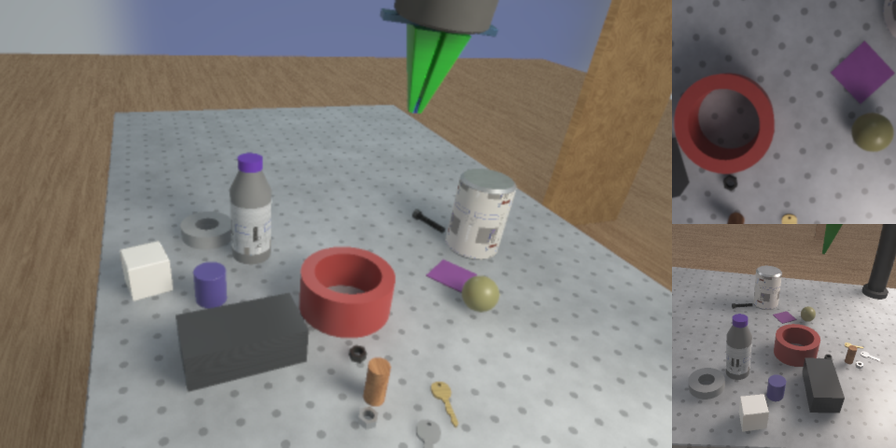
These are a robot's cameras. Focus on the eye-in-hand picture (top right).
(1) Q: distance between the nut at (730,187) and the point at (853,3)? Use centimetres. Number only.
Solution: 25.4
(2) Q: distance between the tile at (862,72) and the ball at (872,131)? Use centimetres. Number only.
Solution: 7.2
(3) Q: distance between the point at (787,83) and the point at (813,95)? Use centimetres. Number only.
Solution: 3.3
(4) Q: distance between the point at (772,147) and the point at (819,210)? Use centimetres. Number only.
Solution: 9.8
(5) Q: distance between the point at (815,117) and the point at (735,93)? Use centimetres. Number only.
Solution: 9.8
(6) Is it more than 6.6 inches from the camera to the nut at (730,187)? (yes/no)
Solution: yes
